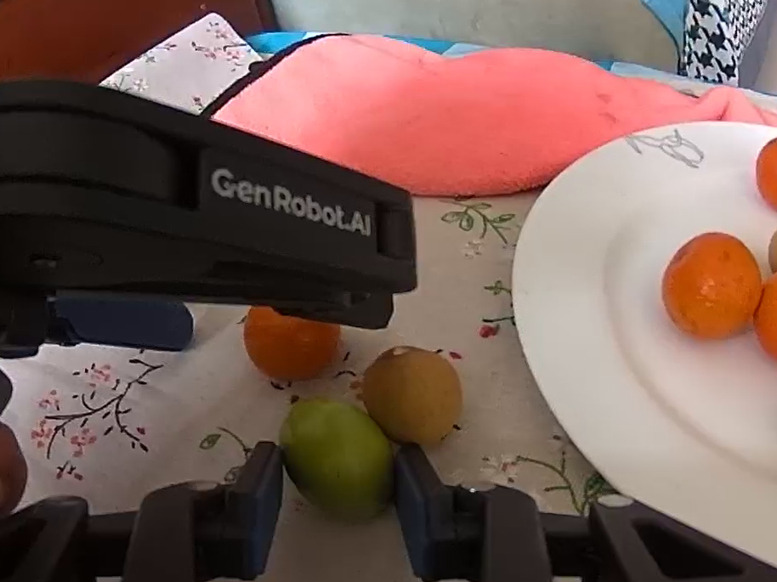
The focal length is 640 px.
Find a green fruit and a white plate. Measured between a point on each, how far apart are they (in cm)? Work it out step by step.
Green fruit: pixel (336, 449), depth ≈ 13.4 cm
White plate: pixel (690, 426), depth ≈ 15.7 cm
Gap in the image plane ≈ 10.0 cm
Depth gap = 15.7 − 13.4 = 2.3 cm
Distance = √(gap in the image plane² + depth gap²) = √(10.0² + 2.3²) = 10.3 cm
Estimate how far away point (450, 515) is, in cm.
9.8
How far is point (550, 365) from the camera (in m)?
0.174
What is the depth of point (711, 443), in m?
0.151
